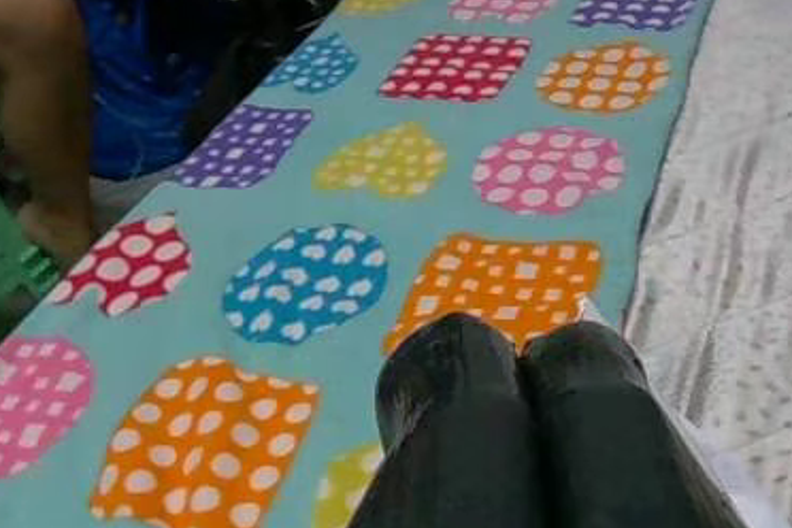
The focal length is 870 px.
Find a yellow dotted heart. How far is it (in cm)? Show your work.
Position in the image: (397, 165)
Edge pixels: (327, 189), (442, 148)
Apparent size = sqrt((442 - 327)^2 + (189 - 148)^2) = 122 px
Real size: about 11.2 cm
Distance from the camera = focal length * real size / apparent size = 870 * 11.2 / 122 = 79.9 cm
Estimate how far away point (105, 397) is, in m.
0.63
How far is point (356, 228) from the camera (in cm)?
73.1
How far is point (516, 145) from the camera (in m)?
0.79
